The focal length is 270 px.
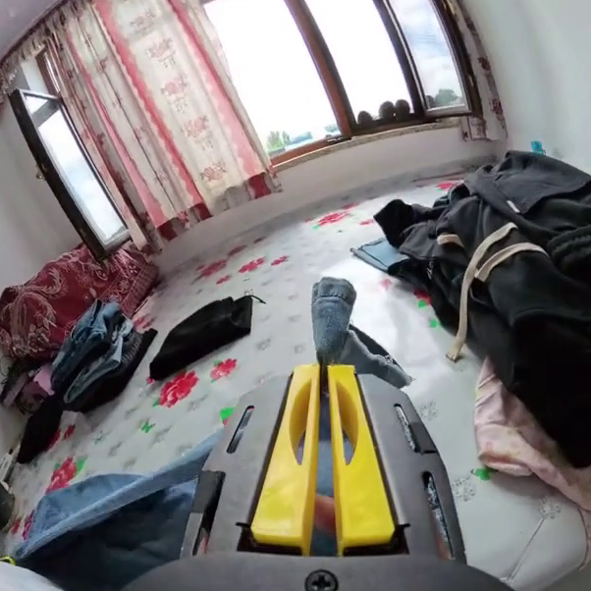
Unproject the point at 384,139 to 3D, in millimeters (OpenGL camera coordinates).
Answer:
(558, 1070, -1699)

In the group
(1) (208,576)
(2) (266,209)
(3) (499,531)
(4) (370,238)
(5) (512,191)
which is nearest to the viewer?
(1) (208,576)

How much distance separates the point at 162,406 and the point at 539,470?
0.82m

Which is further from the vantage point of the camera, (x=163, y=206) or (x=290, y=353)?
(x=163, y=206)

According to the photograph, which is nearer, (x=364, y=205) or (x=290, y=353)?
(x=290, y=353)

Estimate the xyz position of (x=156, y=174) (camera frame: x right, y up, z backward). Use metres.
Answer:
(-0.890, 0.831, -1.655)

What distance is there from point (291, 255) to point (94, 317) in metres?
0.83

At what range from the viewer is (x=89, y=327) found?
0.79m

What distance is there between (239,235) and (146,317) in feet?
2.76

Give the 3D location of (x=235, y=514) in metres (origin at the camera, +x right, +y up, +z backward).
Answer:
(-0.016, -0.052, -0.052)

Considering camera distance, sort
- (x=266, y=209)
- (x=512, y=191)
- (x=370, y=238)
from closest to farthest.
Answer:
(x=512, y=191) < (x=370, y=238) < (x=266, y=209)

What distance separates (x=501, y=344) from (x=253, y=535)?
38.8 centimetres

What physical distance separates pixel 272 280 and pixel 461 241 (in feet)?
2.48

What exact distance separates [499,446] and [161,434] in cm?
69.4

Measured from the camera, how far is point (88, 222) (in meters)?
1.49

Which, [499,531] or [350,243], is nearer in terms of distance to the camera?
[499,531]

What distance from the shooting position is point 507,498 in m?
0.21

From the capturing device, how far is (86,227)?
1.47 meters

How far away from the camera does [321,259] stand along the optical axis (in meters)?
1.08

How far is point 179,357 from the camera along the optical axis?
786mm

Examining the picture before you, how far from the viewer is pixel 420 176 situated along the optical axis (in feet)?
5.83

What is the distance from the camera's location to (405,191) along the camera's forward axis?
1606mm

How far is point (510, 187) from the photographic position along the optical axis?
1.236 feet
